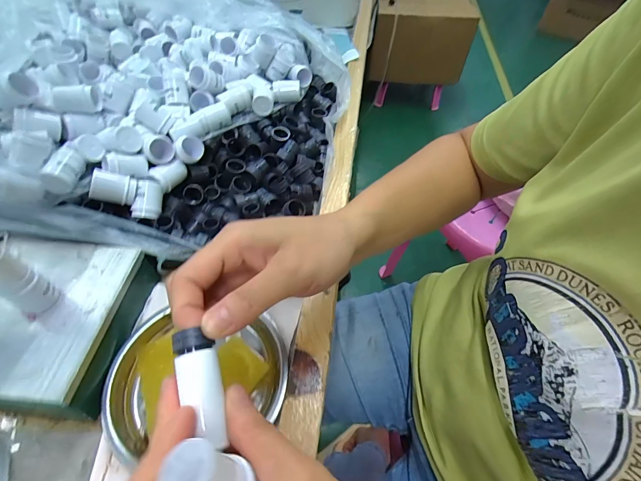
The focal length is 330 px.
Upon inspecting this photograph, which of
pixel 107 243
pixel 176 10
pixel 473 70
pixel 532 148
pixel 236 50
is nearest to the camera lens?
pixel 532 148

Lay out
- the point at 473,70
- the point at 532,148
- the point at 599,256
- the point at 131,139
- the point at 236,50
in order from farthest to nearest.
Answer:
the point at 473,70, the point at 236,50, the point at 131,139, the point at 532,148, the point at 599,256

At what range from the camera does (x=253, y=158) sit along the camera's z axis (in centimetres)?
37.5

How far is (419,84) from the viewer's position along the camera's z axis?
5.183 feet

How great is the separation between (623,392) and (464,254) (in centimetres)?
52.8

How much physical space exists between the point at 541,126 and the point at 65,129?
1.424ft

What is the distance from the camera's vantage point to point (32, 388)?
0.694 feet

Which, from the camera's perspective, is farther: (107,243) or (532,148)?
(107,243)

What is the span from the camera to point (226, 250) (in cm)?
19.1

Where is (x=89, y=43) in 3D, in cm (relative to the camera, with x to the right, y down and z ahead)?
(-30.6, -26.1, 43.3)

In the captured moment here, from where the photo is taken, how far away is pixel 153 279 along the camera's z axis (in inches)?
12.04

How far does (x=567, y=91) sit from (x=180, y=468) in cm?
31.1

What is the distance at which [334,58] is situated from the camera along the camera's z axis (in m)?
0.454

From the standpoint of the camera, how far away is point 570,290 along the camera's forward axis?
198mm

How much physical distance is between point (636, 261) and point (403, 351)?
0.249 meters

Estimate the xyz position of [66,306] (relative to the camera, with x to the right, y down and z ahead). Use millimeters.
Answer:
(-192, 50, 247)

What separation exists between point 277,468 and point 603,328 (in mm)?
188

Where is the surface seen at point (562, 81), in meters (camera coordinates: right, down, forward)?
(0.173, -0.114, 0.234)

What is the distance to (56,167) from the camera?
28.5 cm

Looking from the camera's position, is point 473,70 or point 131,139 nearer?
point 131,139

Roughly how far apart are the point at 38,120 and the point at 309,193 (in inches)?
10.54

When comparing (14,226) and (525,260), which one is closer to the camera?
(525,260)

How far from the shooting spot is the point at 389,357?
0.384 metres
